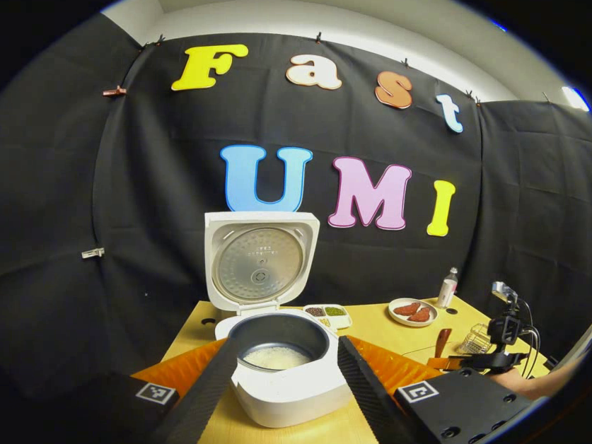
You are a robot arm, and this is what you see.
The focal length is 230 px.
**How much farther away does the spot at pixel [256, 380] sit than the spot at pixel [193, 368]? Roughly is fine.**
around 15 centimetres

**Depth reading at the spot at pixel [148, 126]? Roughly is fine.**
around 65 centimetres

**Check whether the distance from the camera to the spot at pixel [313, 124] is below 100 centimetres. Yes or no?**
yes

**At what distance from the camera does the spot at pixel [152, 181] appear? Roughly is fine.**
around 69 centimetres

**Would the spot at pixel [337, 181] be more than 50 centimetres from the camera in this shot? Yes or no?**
yes

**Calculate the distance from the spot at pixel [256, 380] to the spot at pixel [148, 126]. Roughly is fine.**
around 93 centimetres

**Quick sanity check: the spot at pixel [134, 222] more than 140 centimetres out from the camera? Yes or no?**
no

